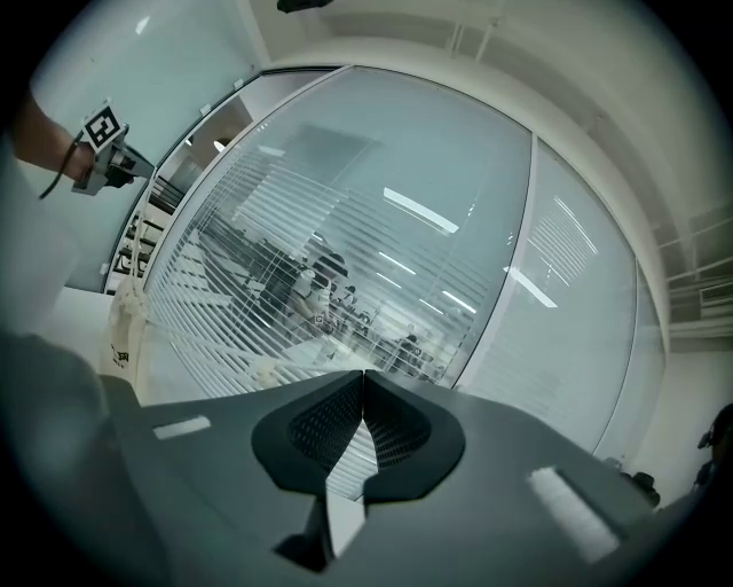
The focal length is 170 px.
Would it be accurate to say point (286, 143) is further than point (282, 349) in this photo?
Yes

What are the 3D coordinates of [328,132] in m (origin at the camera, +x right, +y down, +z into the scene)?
(-0.135, -0.538, 0.465)

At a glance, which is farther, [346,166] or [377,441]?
[346,166]

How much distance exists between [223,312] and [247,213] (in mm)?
291

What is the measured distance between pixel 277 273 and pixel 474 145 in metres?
0.770

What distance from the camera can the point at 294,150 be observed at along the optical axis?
45.5cm

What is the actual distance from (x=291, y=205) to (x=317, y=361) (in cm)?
41.2

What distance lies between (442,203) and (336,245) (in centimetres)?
30.4

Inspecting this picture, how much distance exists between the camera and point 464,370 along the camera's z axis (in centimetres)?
33.4

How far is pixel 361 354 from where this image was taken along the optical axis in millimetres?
368

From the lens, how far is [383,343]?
370 mm

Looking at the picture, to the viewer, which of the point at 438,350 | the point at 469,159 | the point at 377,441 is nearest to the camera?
the point at 377,441

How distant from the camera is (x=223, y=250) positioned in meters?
0.414

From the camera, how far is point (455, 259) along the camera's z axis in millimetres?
390

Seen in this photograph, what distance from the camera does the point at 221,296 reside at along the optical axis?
1.306 feet

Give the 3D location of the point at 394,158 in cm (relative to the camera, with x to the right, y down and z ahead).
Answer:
(8.1, -38.9, 44.1)

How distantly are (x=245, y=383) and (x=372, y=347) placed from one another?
346mm

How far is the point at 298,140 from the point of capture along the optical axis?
463 millimetres

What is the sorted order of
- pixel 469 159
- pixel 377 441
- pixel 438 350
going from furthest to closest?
1. pixel 469 159
2. pixel 438 350
3. pixel 377 441

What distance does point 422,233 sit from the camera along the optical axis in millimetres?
404

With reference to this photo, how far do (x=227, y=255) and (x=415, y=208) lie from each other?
21.15 inches

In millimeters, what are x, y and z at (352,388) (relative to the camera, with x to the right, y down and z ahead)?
(-9, 57, 91)

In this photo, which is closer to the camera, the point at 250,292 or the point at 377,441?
the point at 377,441
